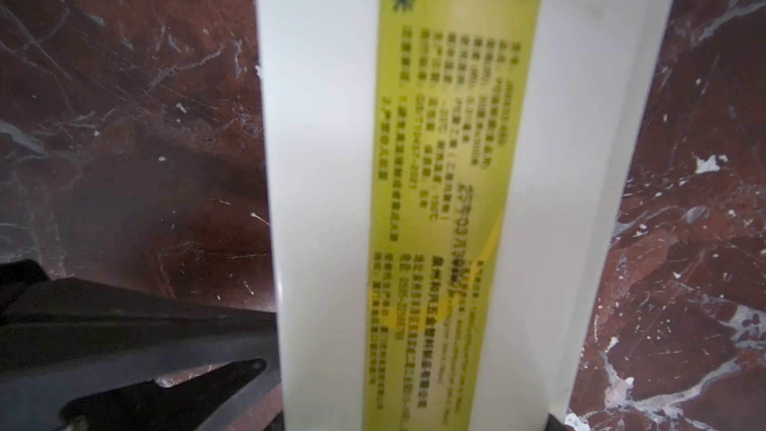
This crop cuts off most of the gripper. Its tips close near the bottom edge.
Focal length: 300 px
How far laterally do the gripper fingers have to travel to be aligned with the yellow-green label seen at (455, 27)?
The off-center distance of the yellow-green label from the gripper centerline is 0.3 in right.
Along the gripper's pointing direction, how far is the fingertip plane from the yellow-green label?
Only counting the approach direction, the yellow-green label is forward of the fingertip plane by 0.4 in.
